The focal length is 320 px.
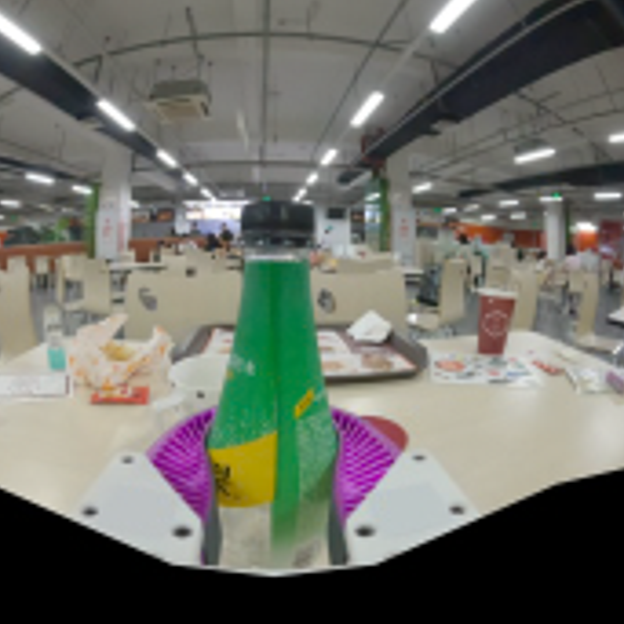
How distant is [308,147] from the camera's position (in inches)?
260.00

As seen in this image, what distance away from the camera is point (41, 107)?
9.120 feet

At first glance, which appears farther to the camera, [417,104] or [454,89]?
[417,104]

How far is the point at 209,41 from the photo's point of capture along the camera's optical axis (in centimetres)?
271.6

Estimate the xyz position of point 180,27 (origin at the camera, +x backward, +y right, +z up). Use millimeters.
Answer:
(-2322, -1433, 3329)

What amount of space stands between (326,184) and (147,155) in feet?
13.980

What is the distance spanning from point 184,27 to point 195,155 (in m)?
4.238

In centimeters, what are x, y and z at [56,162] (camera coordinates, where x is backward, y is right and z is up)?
(-501.4, -593.0, 344.3)

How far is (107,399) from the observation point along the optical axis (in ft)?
1.118

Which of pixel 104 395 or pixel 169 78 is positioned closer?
pixel 104 395

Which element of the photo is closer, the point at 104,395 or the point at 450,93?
the point at 104,395

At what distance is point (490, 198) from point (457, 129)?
8.787ft

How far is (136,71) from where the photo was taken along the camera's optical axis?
302.0 cm

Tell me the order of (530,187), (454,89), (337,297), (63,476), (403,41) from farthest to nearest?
(530,187) → (454,89) → (403,41) → (337,297) → (63,476)

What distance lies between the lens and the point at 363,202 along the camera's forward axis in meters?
7.558

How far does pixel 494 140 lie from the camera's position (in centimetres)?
506.9

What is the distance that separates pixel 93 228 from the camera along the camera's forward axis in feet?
19.367

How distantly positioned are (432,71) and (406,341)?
4.664m

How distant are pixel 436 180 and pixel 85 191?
8.800 meters

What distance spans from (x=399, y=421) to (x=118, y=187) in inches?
294.05

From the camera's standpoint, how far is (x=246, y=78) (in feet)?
12.007

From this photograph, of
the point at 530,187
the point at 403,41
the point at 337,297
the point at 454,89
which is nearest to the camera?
the point at 337,297

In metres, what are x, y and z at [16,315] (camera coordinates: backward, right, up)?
(-0.905, -1.238, -0.050)
